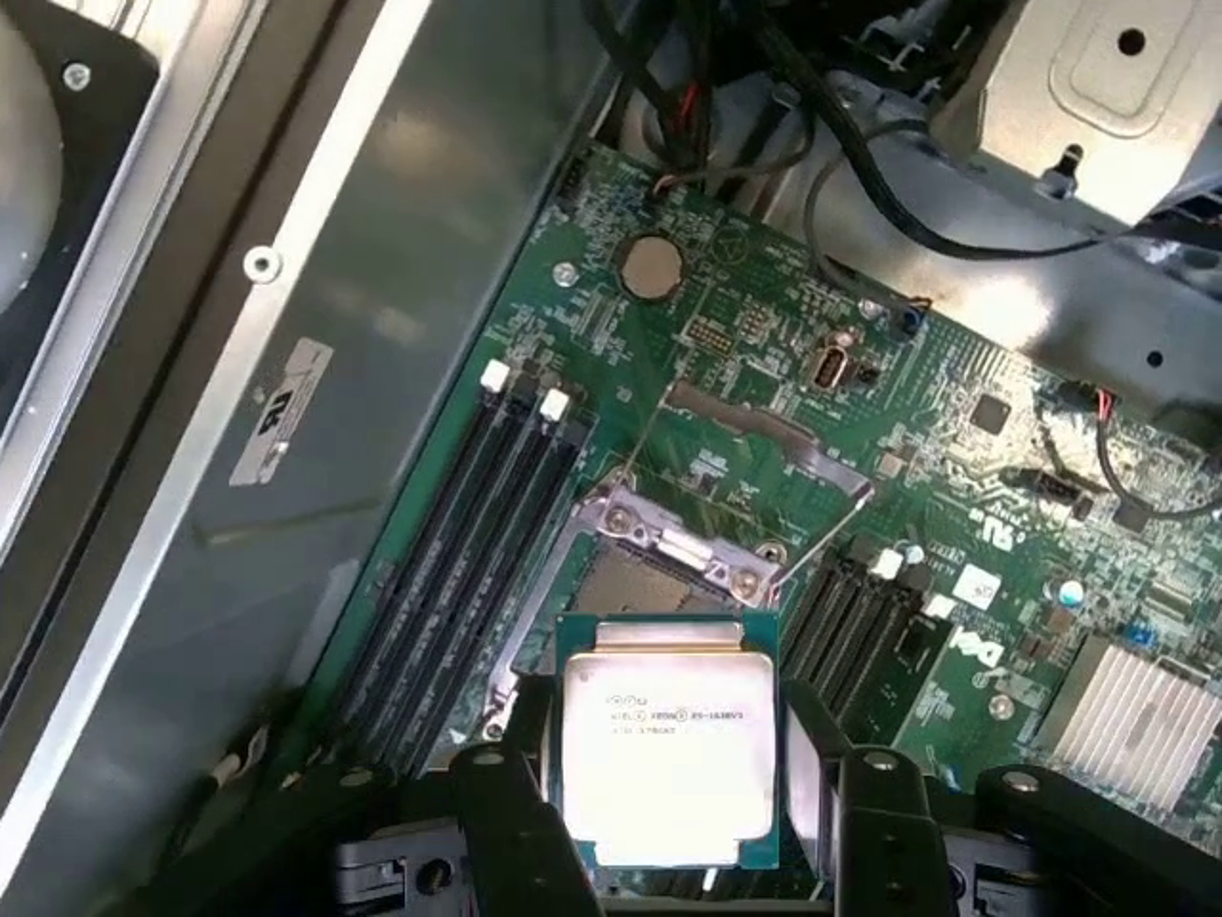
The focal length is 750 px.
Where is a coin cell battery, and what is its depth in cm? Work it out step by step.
Pixel: (650, 264)
Endpoints: (640, 298), (666, 239)
Size in the image = √((666 − 640)² + (298 − 239)²) = 64 px
True size ≈ 2.1 cm
Distance from the camera = focal length × true size / size in the image = 750 × 2.1 / 64 = 24.6 cm
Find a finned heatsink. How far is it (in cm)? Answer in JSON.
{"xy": [1133, 711], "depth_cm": 24.1}
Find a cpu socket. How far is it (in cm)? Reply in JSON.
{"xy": [638, 591], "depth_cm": 24.5}
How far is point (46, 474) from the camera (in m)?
0.10
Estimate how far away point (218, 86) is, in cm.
27.4
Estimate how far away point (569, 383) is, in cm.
25.0
